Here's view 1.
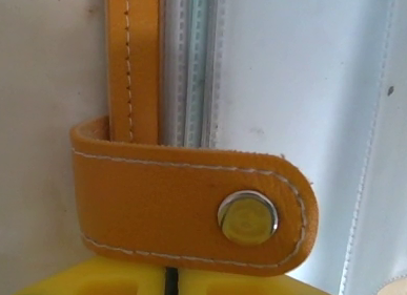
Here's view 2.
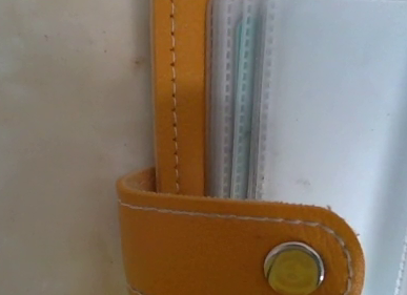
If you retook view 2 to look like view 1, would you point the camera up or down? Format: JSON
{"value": "down"}
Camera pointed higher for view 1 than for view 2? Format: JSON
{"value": "no"}
